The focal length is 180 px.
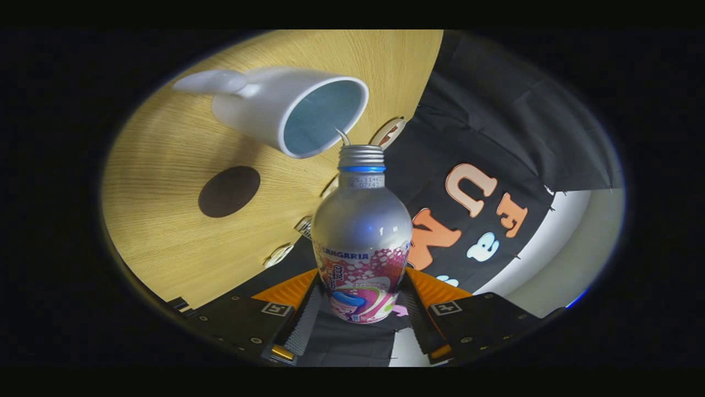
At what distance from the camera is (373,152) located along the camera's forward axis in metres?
0.10

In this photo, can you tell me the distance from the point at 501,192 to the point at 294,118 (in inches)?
40.65

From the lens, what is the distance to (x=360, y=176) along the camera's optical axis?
0.328ft

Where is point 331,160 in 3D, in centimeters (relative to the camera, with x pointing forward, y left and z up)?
(44.8, 6.7, 13.3)

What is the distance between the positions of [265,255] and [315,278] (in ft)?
1.85

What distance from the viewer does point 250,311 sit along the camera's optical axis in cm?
6.1

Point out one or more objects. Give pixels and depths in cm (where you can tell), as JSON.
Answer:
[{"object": "dark round coaster", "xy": [229, 191], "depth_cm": 21.5}, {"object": "wooden table", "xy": [165, 237]}, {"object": "silver juice bottle", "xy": [361, 231], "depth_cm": 9.0}, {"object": "pale floor strip", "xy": [573, 248]}, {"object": "white cup", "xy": [286, 110]}]

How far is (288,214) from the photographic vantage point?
50.1cm

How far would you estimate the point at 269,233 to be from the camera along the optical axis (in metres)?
0.47

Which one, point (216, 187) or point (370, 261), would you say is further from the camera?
point (216, 187)

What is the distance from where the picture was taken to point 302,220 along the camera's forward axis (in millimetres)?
650

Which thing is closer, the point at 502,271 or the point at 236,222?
the point at 236,222

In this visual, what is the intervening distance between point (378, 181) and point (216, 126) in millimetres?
171

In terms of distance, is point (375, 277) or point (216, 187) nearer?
point (375, 277)

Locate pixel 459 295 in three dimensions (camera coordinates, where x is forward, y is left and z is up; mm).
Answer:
(82, -60, -61)

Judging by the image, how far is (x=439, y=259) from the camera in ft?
2.81

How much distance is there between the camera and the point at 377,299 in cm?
10.7

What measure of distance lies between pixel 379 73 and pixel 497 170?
852 millimetres
